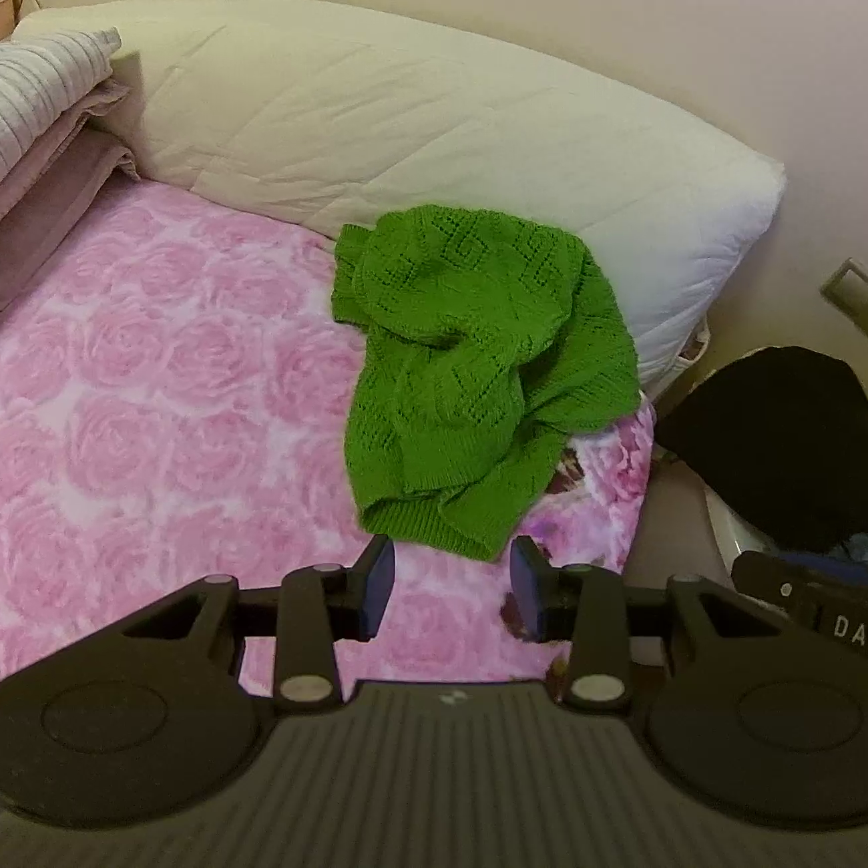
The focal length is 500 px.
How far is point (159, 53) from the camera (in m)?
0.442
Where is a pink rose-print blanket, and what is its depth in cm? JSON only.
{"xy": [128, 413], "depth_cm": 45.4}
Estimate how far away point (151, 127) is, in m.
0.521
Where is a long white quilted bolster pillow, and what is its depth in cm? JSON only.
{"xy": [428, 132], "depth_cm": 46.0}
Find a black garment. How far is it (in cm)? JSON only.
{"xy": [810, 441], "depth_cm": 47.4}
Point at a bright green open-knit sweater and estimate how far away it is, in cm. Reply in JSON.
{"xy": [477, 394], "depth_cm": 41.1}
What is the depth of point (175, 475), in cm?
43.6
